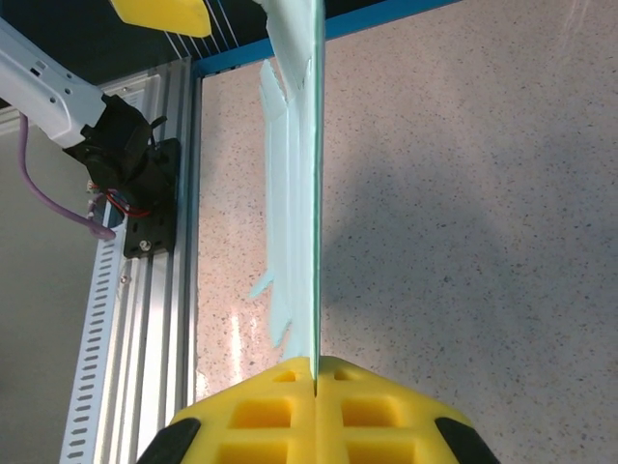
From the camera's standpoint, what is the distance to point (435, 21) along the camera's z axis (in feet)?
1.96

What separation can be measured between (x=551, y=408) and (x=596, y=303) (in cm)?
10.9

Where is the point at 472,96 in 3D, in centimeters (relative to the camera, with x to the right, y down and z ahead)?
(21.8, -18.8, 50.5)

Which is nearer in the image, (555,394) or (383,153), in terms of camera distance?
(555,394)

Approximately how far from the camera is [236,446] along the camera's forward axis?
58 mm

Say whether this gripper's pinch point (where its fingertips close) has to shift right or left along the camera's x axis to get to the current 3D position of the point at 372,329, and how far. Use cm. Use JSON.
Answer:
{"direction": "right", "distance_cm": 6.2}

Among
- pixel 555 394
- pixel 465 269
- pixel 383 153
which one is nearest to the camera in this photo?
pixel 555 394

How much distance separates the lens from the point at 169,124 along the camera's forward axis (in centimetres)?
62.0

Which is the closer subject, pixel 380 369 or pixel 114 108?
pixel 380 369

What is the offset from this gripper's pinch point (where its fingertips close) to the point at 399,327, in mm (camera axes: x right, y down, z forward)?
(88, 57, 287)

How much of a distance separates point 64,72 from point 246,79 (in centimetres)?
30.5

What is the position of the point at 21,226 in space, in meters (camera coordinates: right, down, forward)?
(-0.451, -0.014, 0.585)

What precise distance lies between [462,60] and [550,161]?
0.21 meters

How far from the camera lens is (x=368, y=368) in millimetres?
368

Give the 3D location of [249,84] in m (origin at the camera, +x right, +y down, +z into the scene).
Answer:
(-0.101, -0.251, 0.627)

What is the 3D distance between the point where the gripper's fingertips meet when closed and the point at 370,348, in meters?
0.30

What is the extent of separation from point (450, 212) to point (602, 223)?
0.15 metres

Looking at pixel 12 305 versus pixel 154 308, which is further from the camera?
pixel 12 305

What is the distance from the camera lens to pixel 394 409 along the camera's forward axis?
6.9cm

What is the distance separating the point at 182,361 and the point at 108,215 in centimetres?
26.8

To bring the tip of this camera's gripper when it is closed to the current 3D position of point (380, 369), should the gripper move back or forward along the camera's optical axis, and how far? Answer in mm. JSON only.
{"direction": "forward", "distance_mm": 271}

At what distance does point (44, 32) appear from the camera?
2.110 ft

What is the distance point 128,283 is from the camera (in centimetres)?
48.1

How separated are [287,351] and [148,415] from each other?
166mm

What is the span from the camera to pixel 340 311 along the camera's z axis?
0.40 m

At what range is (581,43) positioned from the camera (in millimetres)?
506

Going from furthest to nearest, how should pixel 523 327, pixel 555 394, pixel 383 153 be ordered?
pixel 383 153 → pixel 523 327 → pixel 555 394
